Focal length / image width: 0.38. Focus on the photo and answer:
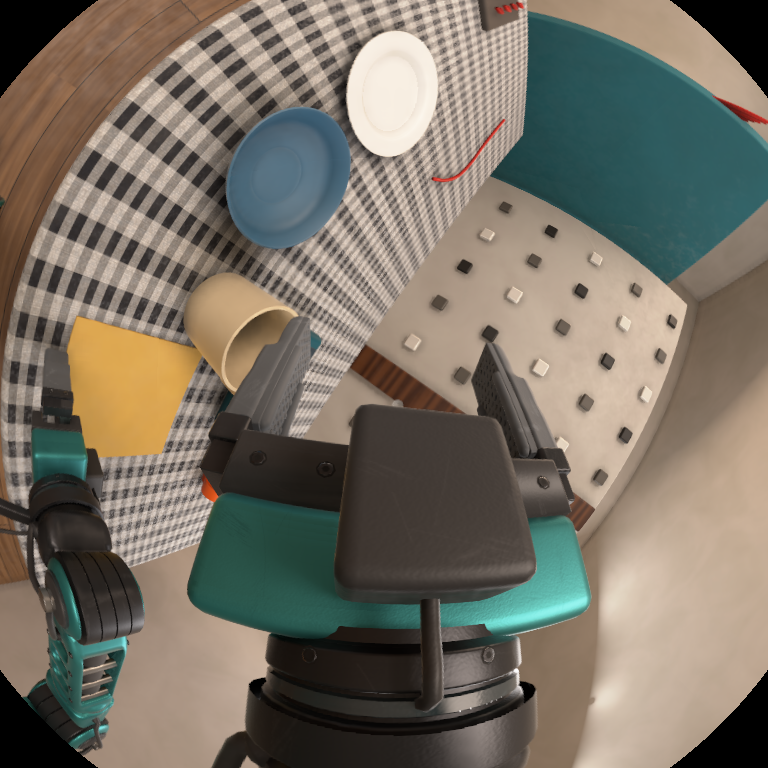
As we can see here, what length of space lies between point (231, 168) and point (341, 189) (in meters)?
0.163

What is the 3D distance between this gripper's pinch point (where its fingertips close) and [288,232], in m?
0.262

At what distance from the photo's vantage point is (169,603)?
1.110 metres

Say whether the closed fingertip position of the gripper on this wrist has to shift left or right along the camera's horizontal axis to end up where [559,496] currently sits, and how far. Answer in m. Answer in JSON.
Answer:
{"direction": "right", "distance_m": 0.044}

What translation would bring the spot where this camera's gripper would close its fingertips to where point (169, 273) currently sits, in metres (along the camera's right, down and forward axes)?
(-0.238, -0.100, 0.078)

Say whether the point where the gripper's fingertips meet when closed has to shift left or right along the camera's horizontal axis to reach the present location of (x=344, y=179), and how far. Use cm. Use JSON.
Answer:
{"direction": "left", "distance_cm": 5.7}

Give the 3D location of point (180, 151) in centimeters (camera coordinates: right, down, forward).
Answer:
(-18.9, -21.6, 15.7)

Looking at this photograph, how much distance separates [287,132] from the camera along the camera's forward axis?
8.64 inches

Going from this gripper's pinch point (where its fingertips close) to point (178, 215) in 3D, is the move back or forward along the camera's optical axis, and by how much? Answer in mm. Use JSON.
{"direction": "forward", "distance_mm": 46}

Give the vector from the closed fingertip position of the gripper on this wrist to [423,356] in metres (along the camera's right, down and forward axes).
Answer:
(0.154, -0.093, 1.005)

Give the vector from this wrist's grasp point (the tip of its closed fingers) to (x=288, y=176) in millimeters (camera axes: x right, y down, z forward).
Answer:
(-122, -231, 114)

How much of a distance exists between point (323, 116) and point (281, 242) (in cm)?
15.9

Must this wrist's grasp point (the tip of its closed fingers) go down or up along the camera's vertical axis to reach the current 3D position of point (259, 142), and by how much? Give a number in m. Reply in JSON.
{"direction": "up", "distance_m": 0.232}

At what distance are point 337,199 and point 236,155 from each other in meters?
0.163

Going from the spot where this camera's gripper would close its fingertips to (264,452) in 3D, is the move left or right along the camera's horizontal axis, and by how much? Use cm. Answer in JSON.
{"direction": "left", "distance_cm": 3.8}

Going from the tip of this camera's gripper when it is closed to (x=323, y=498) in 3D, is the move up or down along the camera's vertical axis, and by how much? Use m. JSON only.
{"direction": "down", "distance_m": 0.045}

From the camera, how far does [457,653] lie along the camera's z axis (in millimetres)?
33

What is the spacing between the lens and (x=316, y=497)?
6.2 centimetres

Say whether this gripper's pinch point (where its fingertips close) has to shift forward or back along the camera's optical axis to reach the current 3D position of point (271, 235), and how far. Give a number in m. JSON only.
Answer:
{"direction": "forward", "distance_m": 0.137}

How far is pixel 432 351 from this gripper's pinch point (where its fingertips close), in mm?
1022
